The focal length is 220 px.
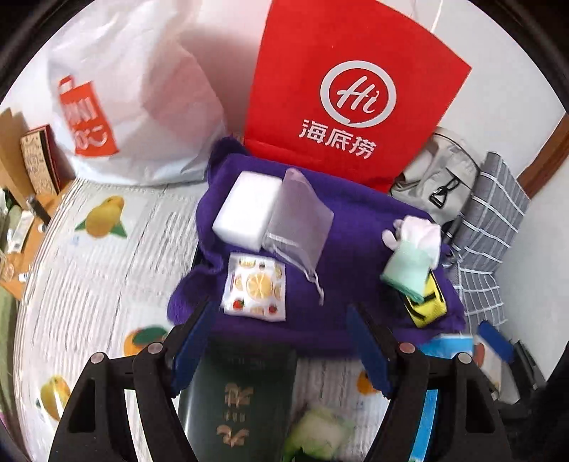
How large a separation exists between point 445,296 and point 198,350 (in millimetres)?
316

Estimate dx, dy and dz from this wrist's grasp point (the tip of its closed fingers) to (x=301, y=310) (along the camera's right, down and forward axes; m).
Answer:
(0.021, 0.030, 0.085)

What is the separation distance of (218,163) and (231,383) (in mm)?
240

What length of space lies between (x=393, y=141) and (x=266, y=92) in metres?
0.163

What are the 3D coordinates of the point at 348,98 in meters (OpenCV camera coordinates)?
(0.073, -0.160, 0.187)

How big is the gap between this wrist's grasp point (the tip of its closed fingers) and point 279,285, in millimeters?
91

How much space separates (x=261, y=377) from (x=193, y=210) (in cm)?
19.9

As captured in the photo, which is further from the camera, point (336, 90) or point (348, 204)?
point (348, 204)

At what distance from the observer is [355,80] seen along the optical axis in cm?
16.7

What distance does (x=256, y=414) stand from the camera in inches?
4.50

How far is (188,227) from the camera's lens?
0.235 meters

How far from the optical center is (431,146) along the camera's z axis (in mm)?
250

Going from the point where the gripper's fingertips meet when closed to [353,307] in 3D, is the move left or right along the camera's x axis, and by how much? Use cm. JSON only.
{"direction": "right", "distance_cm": 3.7}

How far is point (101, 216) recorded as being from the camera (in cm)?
20.6

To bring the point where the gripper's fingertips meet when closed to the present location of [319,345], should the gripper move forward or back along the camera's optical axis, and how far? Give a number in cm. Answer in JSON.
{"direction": "forward", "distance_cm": 4.5}

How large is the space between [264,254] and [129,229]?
16.4 centimetres

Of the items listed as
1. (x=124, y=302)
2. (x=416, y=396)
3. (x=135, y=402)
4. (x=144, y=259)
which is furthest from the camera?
(x=144, y=259)

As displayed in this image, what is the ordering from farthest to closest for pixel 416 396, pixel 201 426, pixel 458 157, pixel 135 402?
pixel 458 157 → pixel 135 402 → pixel 201 426 → pixel 416 396

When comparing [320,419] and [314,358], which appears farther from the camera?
[314,358]

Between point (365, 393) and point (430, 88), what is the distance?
35.0 cm

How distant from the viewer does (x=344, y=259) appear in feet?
0.857

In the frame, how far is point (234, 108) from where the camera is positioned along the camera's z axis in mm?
250

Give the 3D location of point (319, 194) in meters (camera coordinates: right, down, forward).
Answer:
(0.053, -0.072, 0.289)

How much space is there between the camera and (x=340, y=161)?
26.5cm

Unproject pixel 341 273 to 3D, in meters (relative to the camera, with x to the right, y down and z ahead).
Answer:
(0.071, 0.032, 0.250)

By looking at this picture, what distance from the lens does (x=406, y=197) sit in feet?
1.070

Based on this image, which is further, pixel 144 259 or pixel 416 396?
pixel 144 259
